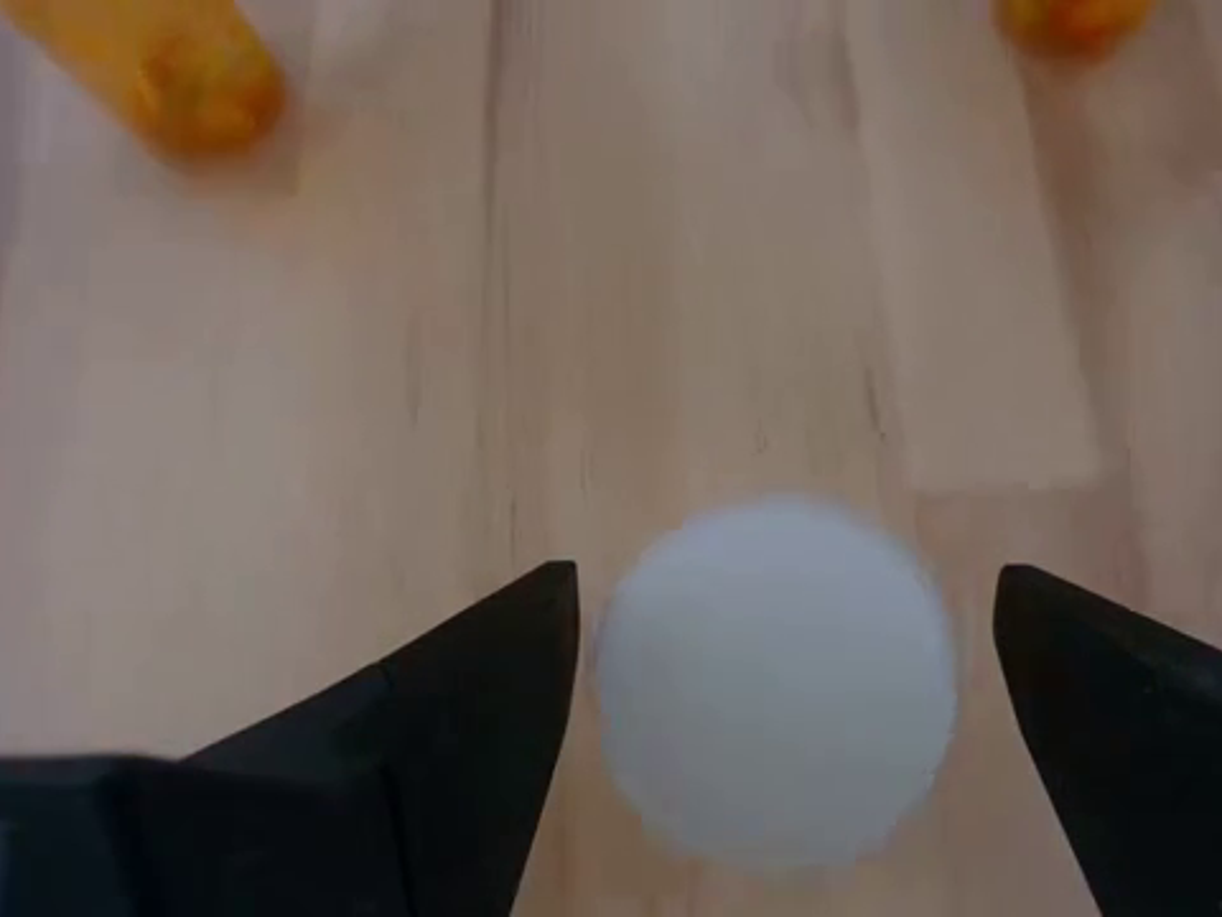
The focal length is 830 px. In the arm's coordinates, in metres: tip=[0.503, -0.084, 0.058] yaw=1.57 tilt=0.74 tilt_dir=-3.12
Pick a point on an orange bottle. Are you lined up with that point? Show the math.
Orange bottle: pixel (171, 59)
Where the gripper would land if lowered straight down: (804, 609)
Error right in the image ≈ -0.133 m
Error up in the image ≈ 0.127 m
Image right, in the arm's axes = (cos(yaw), sin(yaw)) = (cos(1.57), sin(1.57)) = (0.001, 1.000)
Image up, in the arm's axes = (-sin(yaw), cos(yaw)) = (-1.000, 0.001)
Move = error right × image right + error up × image up = -0.133 × (0.001, 1.000) + 0.127 × (-1.000, 0.001) = (-0.127, -0.133) m
New position = tip + move = (0.503, -0.084) + (-0.127, -0.133) = (0.376, -0.217) m
Distance to move = √((-0.127)² + (-0.133)²) = 0.184 m
Lined up (within 0.02 m)? 0.184 ≥ 0.02, so no
